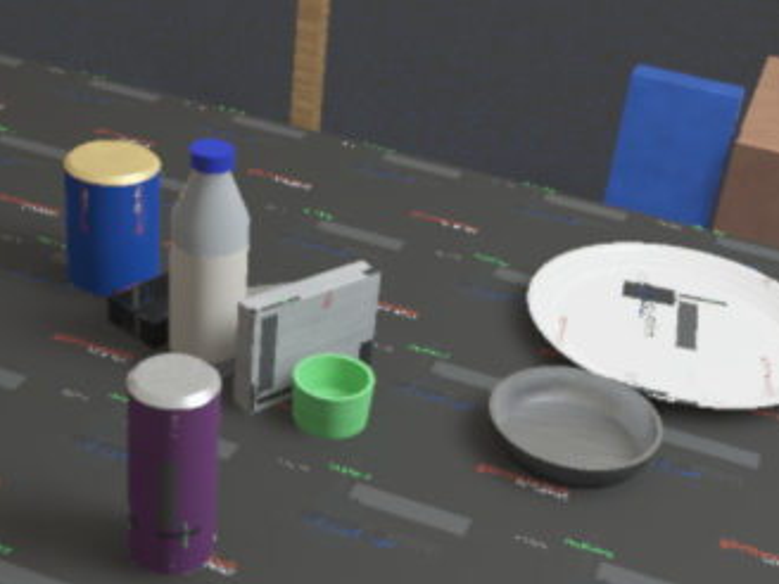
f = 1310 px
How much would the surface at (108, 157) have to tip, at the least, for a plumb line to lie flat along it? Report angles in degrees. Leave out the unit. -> 90
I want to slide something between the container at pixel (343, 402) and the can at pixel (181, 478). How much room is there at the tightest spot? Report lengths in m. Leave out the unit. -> 0.128
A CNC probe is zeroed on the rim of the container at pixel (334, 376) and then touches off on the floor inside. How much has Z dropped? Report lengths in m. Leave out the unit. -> 0.027
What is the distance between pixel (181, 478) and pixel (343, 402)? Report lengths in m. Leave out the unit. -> 0.186
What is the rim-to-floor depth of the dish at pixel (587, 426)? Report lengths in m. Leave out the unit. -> 0.023
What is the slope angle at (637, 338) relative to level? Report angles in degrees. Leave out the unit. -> 0
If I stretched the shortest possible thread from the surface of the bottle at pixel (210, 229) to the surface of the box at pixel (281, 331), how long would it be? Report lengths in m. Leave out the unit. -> 0.029
